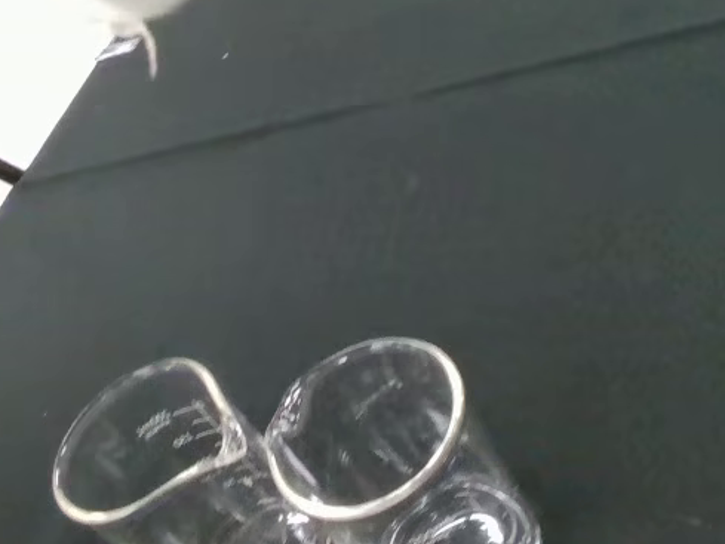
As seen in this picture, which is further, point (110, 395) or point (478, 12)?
point (478, 12)

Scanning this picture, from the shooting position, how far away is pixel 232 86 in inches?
27.20

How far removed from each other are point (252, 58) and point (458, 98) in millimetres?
218

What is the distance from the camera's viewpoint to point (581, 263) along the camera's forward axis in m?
0.423

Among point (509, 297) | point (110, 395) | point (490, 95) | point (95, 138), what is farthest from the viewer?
point (95, 138)

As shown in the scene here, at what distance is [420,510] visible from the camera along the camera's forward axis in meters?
0.273

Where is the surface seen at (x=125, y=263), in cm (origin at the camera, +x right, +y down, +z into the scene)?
(-15.2, -0.6, 58.5)

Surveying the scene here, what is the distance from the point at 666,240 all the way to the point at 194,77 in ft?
1.444

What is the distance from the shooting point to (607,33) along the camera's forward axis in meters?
0.539

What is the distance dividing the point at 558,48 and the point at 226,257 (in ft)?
0.779

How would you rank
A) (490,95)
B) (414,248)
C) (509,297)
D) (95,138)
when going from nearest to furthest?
1. (509,297)
2. (414,248)
3. (490,95)
4. (95,138)

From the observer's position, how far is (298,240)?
20.67 inches

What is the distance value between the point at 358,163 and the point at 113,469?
0.861 feet

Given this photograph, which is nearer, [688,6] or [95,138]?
[688,6]

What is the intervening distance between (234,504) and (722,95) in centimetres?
31.6

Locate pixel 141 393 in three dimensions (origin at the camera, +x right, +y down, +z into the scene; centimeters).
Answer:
(-8.7, 4.8, 36.0)

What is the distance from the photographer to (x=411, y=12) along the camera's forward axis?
25.74 inches

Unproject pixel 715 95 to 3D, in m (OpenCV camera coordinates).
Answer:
(0.181, -0.091, 0.464)

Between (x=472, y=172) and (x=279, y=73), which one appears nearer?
(x=472, y=172)

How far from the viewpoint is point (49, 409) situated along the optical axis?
0.514 m

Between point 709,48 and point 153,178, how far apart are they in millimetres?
372

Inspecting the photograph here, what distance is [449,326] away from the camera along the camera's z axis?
1.409 ft

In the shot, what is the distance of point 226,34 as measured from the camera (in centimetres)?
75.7
